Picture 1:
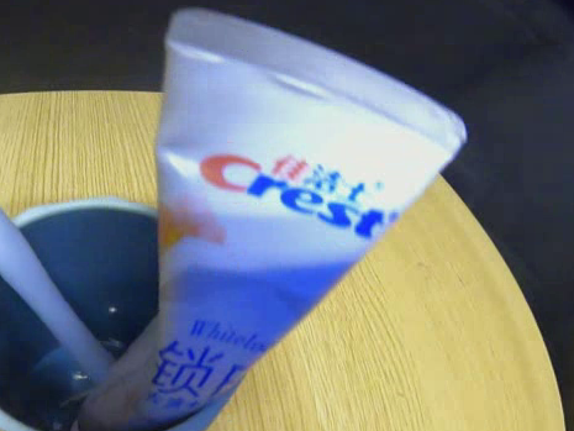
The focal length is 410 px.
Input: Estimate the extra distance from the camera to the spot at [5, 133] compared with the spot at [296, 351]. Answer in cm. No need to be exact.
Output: Close to 4 cm.
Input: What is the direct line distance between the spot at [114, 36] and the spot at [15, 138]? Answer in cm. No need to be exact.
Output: Straight line: 13 cm.
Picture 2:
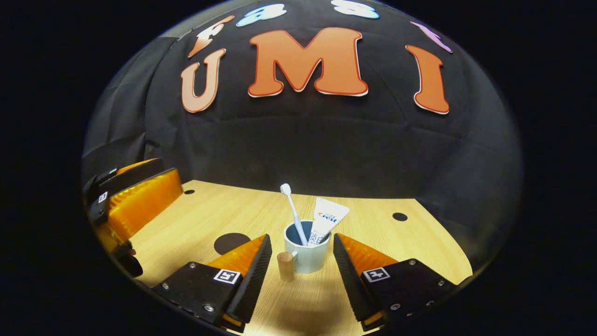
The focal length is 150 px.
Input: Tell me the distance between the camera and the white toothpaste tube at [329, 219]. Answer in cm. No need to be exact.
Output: The depth is 18 cm.
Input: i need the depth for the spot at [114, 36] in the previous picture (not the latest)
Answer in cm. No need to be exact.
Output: 27 cm, roughly.
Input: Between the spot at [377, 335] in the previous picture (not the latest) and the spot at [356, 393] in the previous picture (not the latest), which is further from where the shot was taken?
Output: The spot at [377, 335] in the previous picture (not the latest) is the farther one.
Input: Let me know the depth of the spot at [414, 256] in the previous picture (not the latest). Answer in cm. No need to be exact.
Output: 31 cm from the camera.
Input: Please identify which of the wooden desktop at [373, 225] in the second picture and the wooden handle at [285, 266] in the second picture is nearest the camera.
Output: Closer: the wooden handle
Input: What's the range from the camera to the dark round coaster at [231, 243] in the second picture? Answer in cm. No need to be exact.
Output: The camera is 27 cm from the dark round coaster at [231, 243] in the second picture.
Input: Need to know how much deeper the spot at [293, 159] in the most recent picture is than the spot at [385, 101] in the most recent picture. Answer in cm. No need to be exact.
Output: Just about 15 cm.
